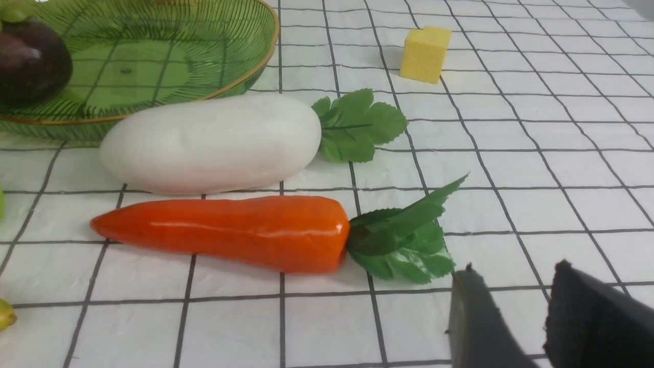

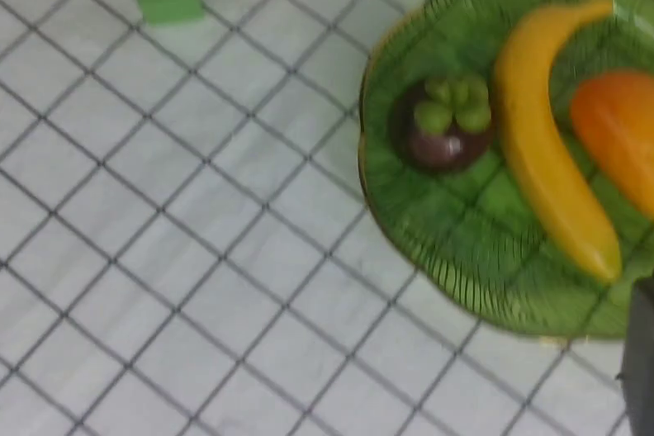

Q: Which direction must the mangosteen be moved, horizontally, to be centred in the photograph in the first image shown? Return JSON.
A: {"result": "right"}
